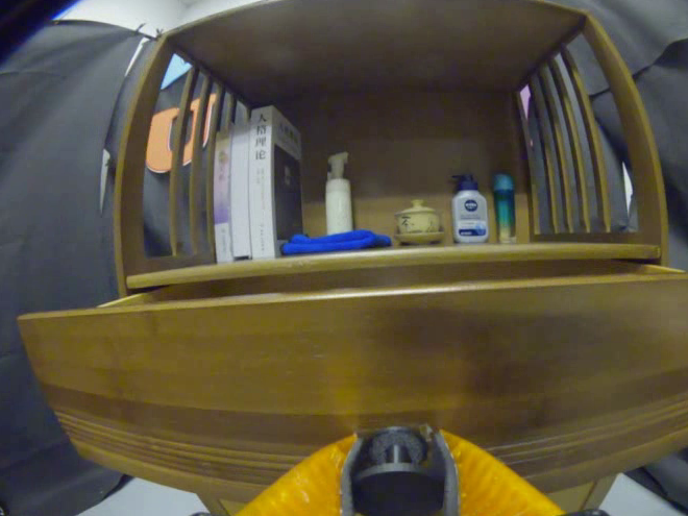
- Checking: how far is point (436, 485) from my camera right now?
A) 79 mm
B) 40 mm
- A
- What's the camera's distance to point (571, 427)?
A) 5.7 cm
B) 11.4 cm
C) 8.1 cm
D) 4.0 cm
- B
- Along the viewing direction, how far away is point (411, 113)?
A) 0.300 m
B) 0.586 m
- B
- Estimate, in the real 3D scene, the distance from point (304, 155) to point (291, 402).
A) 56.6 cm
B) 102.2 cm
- A
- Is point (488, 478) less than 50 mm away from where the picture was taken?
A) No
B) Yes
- A
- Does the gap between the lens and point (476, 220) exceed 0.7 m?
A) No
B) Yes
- A
